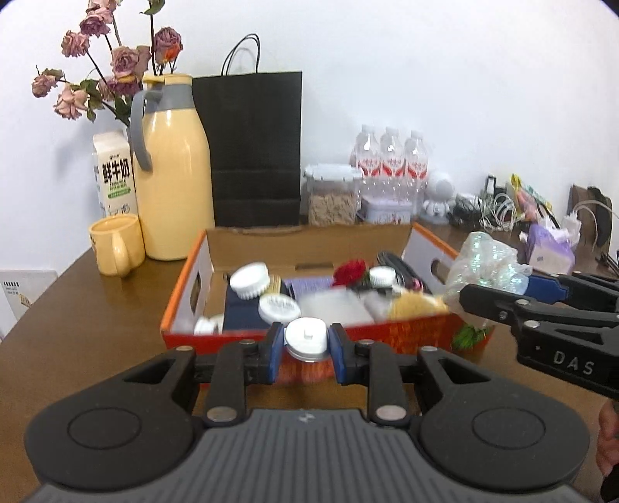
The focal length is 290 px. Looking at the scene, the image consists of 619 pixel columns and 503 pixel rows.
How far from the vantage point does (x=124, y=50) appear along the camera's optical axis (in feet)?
1.052

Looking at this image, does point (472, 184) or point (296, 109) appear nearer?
point (296, 109)

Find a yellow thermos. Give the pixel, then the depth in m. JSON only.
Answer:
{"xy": [170, 174], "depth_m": 0.400}

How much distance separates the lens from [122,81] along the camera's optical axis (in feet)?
1.149

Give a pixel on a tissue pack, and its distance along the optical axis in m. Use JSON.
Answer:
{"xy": [549, 251], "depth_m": 0.429}

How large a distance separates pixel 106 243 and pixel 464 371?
471 mm

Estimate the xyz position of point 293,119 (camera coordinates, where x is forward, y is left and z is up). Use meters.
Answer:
(0.508, 0.029, 0.266)

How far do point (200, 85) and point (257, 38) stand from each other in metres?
0.180

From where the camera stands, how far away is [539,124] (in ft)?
2.105

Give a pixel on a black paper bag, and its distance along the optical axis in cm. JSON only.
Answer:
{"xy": [255, 151], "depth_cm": 53.4}

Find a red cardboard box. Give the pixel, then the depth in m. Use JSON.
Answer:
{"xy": [406, 329], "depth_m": 0.227}

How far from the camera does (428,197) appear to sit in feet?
2.280

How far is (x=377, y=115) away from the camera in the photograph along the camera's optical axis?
0.624m

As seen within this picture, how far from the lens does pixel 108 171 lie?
441 millimetres

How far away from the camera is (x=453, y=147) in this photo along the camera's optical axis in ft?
2.206

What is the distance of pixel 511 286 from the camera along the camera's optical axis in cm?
15.0

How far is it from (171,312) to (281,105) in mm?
443

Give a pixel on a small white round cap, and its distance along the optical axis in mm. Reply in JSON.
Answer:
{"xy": [305, 336], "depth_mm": 141}

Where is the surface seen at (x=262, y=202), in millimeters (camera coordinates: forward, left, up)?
(577, 93, 114)

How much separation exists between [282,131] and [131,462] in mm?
560

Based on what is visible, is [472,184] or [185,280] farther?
[472,184]

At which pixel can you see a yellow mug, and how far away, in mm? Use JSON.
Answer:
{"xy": [115, 249], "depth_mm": 355}

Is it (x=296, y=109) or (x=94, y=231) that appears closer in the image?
(x=94, y=231)
